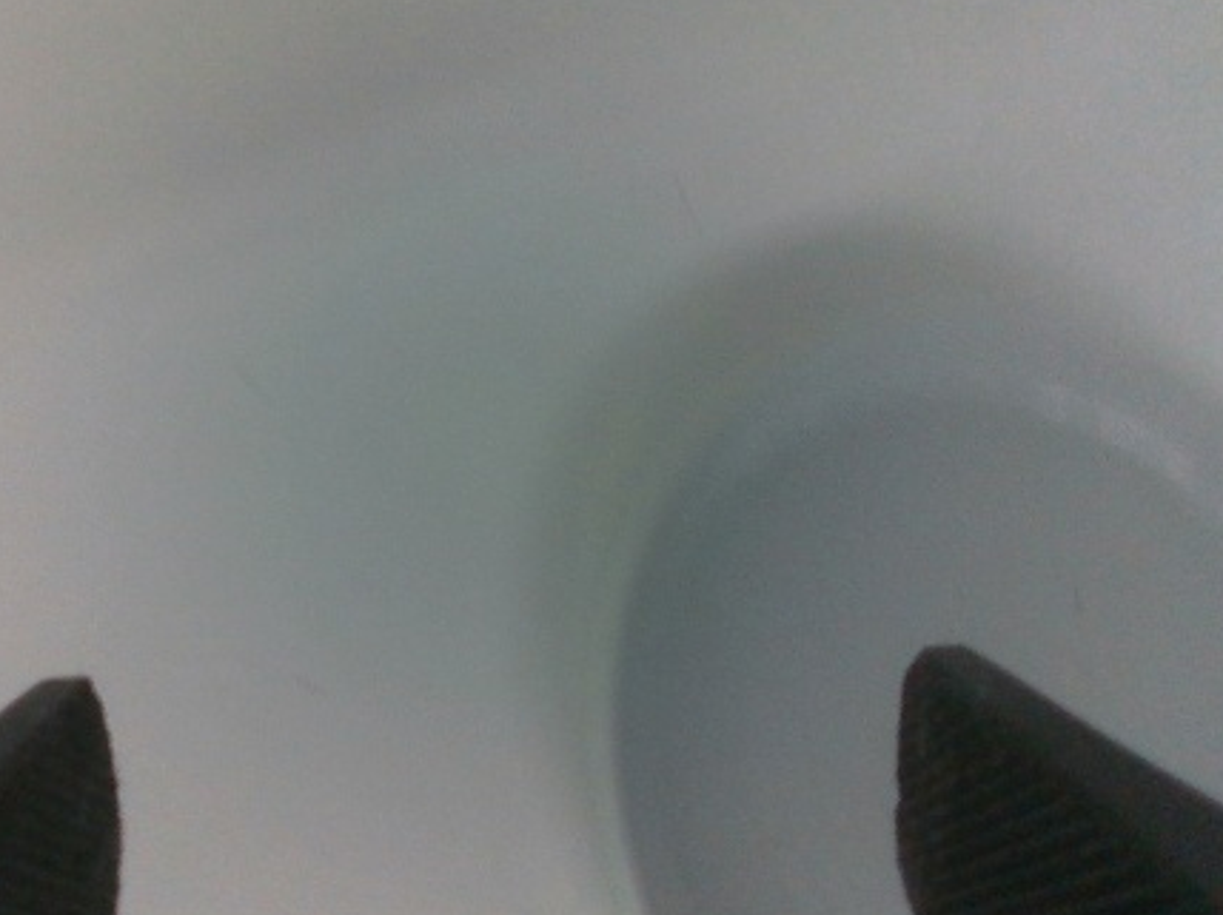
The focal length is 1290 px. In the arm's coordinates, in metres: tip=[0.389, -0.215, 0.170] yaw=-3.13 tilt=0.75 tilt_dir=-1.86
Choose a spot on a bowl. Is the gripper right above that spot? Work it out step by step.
Bowl: at (962, 577)
Spot straight below the gripper: (314, 842)
Error right in the picture ≈ 0.154 m
Error up in the picture ≈ 0.057 m
Picture right, in the arm's axes = (cos(yaw), sin(yaw)) = (cos(-3.13), sin(-3.13)) = (-1.000, -0.012)
Picture up, in the arm's axes = (-sin(yaw), cos(yaw)) = (0.012, -1.000)
Move = error right · picture right + error up · picture up = 0.154 · (-1.000, -0.012) + 0.057 · (0.012, -1.000) = (-0.153, -0.059) m
New position = tip + move = (0.389, -0.215) + (-0.153, -0.059) = (0.236, -0.274) m
Length of the move = √((-0.153)² + (-0.059)²) = 0.164 m
Lined up (within 0.02 m)? 0.164 ≥ 0.02, so no
